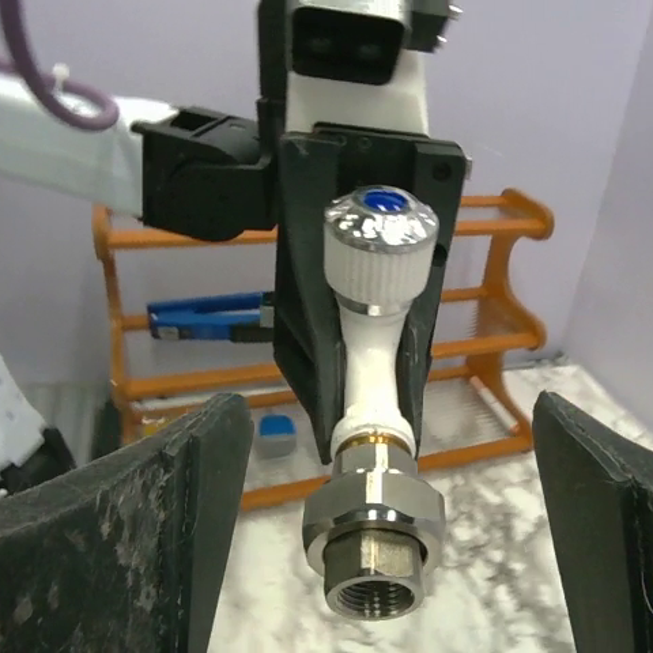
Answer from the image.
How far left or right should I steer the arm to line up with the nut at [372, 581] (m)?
0.005 left

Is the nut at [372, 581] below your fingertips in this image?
yes

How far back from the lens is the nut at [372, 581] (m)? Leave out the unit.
0.158

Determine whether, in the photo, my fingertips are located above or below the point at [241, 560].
above

